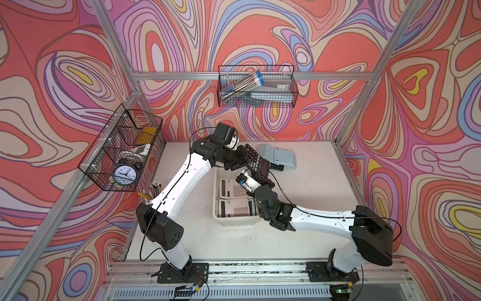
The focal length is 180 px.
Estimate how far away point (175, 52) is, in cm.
84.7
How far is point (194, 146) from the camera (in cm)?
53.2
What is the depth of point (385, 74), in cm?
86.0
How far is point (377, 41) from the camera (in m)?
0.816
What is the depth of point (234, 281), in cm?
73.6
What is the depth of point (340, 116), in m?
1.128
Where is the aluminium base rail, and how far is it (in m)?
(227, 281), 0.735 m
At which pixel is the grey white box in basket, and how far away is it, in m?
(272, 89), 0.899 m
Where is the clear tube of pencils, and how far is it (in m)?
(249, 83), 0.799 m
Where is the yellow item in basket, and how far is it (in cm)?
(145, 136), 79.6 cm
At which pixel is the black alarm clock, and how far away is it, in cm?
(126, 173), 68.7 cm
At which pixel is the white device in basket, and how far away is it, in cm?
(143, 149), 74.1 cm
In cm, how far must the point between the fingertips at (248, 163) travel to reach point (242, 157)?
10.8
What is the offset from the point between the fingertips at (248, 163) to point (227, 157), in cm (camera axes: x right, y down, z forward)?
-7.8, -2.1, -13.7
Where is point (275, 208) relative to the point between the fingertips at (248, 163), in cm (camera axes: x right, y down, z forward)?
8.4, 14.6, -15.2
